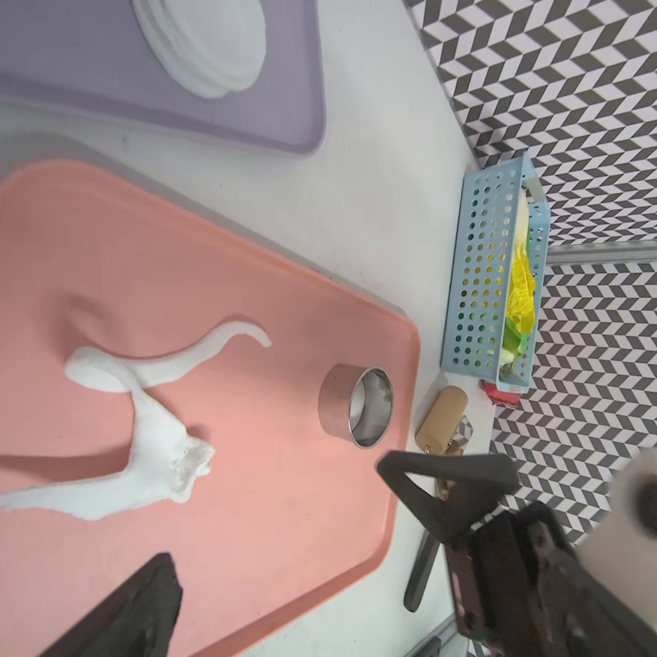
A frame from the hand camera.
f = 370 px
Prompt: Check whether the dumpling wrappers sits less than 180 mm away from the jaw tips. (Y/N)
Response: N.

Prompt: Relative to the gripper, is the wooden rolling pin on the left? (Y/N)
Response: N.

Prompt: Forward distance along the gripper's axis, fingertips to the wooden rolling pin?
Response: Approximately 347 mm.

